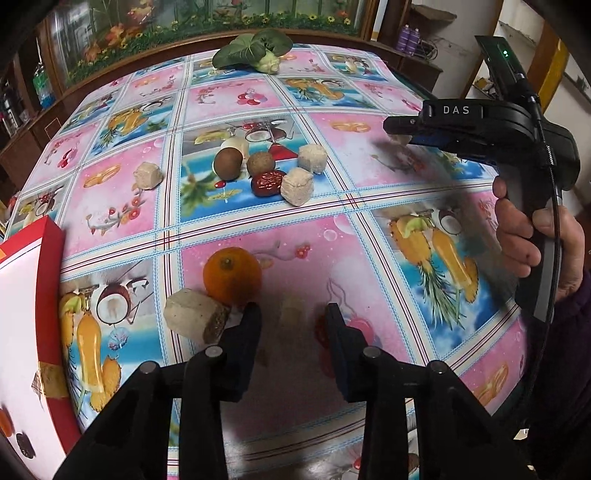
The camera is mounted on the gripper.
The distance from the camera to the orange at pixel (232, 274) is 11.0 centimeters.
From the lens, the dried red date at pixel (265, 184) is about 15.7 centimeters away.
